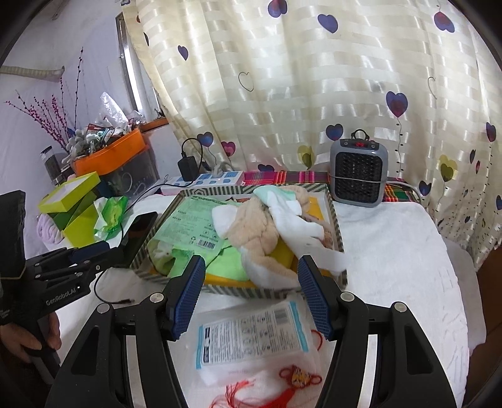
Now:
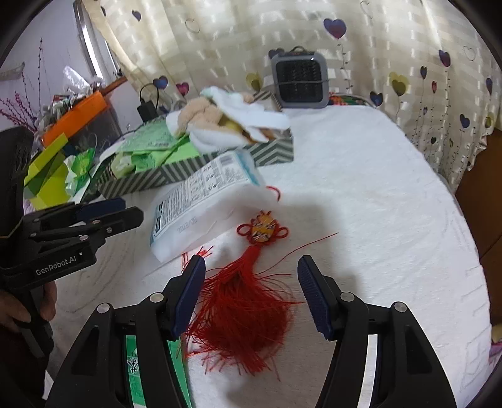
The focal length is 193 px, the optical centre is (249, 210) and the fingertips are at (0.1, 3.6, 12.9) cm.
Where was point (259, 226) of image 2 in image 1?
[298, 374]
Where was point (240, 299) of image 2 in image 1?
out of view
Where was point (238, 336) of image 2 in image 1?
out of view
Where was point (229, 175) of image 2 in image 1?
[283, 341]
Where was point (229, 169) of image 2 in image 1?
[284, 332]
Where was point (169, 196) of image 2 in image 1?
[218, 328]
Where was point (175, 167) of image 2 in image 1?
[222, 289]
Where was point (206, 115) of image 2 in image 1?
[263, 243]
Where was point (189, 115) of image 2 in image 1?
[245, 237]
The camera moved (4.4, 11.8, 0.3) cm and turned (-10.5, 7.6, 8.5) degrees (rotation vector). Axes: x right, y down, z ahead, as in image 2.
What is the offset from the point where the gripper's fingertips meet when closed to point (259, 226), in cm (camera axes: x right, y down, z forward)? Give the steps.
In image 1: (298, 374)
Lens distortion: too large to triangulate
Estimated depth ≈ 17.2 cm
Right of the camera = (x − centre x) × depth ÷ focal length = (259 − 249) × 17.2 ÷ 193 = 0.9 cm
Down from the camera = (y − centre y) × depth ÷ focal length = (226 − 210) × 17.2 ÷ 193 = 1.4 cm
Offset = (right, down, depth) − fingertips = (0.9, 1.4, 17.2) − (0.1, 3.6, 12.9) = (0.8, -2.2, 4.3) cm
Between the fingers? no
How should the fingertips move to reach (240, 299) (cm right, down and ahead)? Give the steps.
In image 1: out of view, so can't triangulate
Estimated depth ≈ 13.0 cm
Right of the camera ≈ -0.7 cm
Down from the camera ≈ 6.5 cm
Offset = (right, down, depth) − fingertips = (-0.7, 6.5, 13.0) − (0.1, 3.6, 12.9) = (-0.8, 2.9, 0.1) cm
Between the fingers? no
